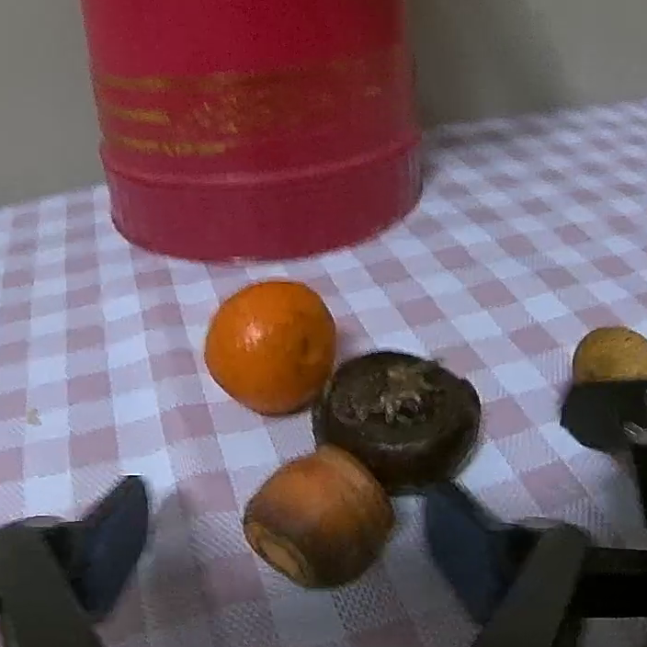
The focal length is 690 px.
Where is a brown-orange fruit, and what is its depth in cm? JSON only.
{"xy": [321, 516], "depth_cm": 14.3}
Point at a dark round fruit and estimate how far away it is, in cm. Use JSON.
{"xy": [399, 422], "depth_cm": 16.5}
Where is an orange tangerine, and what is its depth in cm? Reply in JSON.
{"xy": [272, 346], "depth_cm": 18.8}
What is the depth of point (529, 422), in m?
0.20
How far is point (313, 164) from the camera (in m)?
0.27
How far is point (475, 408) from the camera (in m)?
0.18
